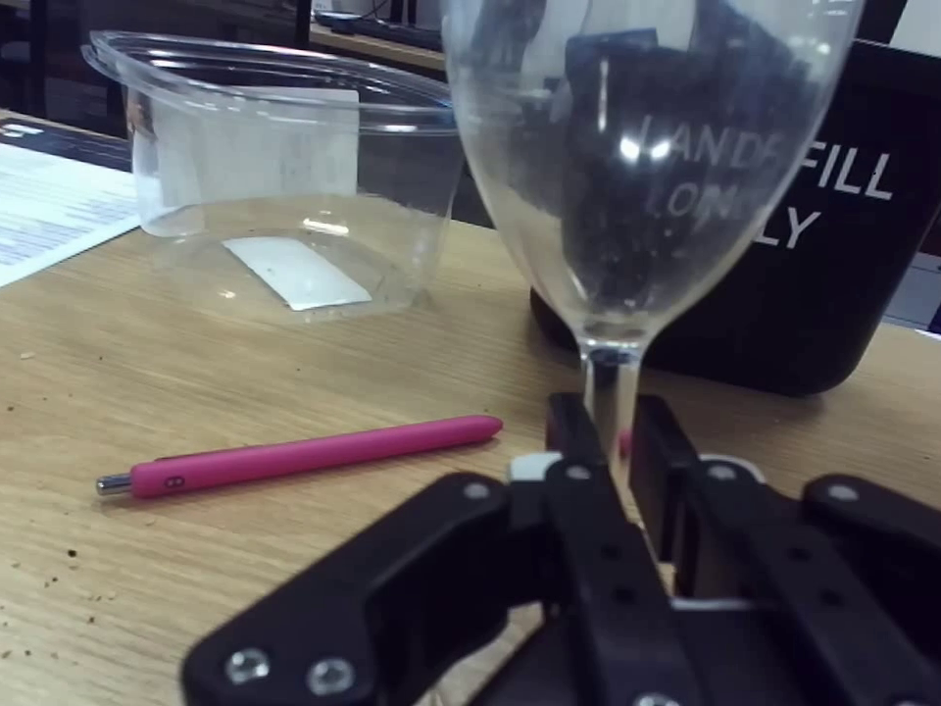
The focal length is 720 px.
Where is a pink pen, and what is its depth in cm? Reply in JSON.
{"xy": [175, 474], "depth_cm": 23.0}
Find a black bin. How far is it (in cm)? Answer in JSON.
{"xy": [772, 334], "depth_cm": 36.0}
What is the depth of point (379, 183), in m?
0.344
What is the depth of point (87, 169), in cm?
52.3
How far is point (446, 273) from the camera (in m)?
0.464
